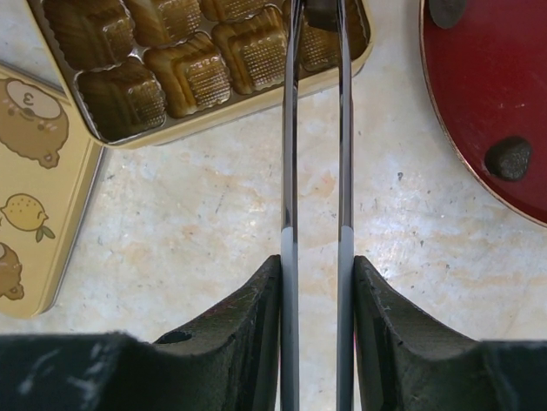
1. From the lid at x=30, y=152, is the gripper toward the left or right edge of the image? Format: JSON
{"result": "right"}
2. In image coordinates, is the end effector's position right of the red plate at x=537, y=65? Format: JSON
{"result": false}
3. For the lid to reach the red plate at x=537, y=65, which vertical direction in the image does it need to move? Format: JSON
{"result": "up"}
